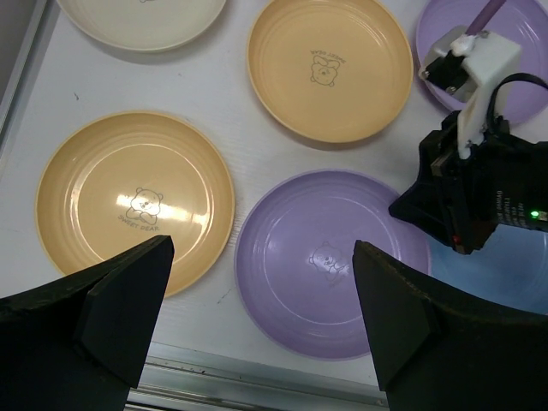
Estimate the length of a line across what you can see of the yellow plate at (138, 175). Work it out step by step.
True size ≈ 19.6 cm
Edge pixels: (42, 179), (232, 219)
Size in the image = √((232 - 42)² + (219 - 179)²) = 194 px
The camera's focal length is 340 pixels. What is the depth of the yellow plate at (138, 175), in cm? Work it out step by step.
Depth = focal length · true size / size in the image = 340 · 19.6 / 194 = 34.4 cm
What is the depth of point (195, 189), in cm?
37.1
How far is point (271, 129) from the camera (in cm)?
39.5
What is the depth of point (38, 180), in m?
0.360
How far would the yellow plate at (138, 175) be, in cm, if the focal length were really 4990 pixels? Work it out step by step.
Depth = focal length · true size / size in the image = 4990 · 19.6 / 194 = 504.1 cm
